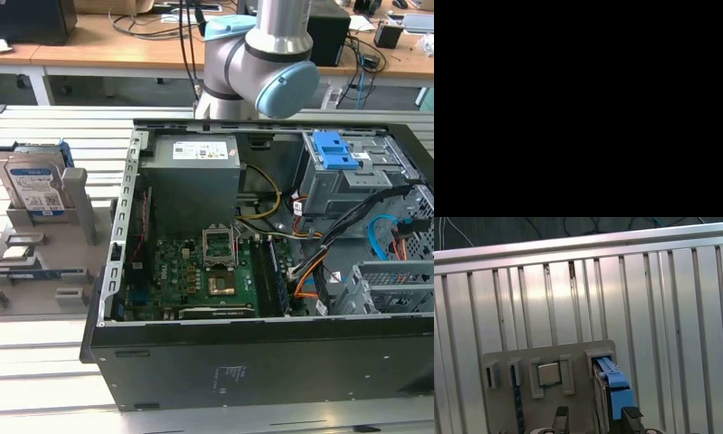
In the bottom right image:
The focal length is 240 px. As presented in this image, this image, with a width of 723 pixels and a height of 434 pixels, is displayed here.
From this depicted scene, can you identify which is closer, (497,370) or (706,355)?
(497,370)

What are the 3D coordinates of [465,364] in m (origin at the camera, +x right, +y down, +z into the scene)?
(-0.178, 0.062, 0.371)

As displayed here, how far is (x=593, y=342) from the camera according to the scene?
368mm

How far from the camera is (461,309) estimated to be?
369mm

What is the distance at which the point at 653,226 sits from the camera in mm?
1207

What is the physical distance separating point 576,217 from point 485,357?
102.7cm

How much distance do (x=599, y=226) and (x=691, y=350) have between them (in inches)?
38.69

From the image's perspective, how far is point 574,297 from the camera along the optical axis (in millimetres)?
379

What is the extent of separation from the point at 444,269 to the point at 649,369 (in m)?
0.36

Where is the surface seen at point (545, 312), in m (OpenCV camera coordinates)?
(-0.052, -0.020, 0.372)

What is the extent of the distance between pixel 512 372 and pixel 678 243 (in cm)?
32.6

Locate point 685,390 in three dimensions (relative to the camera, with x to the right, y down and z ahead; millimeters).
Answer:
(176, 108, 382)

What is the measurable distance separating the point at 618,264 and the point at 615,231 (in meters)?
0.92

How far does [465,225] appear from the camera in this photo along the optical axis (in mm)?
1180

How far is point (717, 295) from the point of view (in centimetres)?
38.0

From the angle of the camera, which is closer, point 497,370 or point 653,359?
point 497,370

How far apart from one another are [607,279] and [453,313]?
248mm

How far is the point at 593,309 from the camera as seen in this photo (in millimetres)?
374

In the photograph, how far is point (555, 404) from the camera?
14.45 inches

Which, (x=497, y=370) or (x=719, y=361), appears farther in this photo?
(x=719, y=361)

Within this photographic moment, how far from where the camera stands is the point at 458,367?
376 mm
